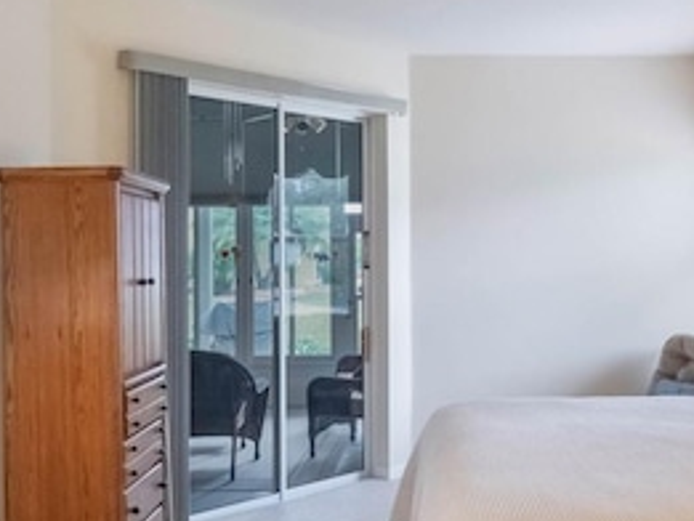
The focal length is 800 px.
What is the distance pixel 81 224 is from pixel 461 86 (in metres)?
2.86

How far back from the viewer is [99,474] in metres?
3.09

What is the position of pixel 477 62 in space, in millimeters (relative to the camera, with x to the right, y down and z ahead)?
(871, -1299, 5108)

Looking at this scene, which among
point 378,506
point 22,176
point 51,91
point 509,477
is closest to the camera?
point 509,477

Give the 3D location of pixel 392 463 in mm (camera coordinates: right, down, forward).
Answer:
(307, 1261, 4984)

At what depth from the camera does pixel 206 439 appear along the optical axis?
15.5 feet

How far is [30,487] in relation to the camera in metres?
3.12

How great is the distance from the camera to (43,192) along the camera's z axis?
121 inches

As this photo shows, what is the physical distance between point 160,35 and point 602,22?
2.35 meters

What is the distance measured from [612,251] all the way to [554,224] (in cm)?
43

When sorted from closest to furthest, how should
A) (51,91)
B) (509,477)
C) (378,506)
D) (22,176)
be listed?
(509,477) → (22,176) → (51,91) → (378,506)

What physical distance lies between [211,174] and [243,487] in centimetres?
177

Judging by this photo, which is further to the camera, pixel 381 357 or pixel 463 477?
pixel 381 357

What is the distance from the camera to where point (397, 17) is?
4288 millimetres

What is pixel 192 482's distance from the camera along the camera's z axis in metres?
4.66

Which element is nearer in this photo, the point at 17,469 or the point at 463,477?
the point at 463,477

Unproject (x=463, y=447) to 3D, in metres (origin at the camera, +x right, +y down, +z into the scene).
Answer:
(0.39, 0.60, 2.54)

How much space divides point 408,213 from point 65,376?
258 centimetres

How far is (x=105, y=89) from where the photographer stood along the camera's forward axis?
3.93 meters

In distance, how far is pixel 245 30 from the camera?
172 inches

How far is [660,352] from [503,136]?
67.4 inches

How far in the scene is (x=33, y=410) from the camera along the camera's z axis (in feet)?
10.2
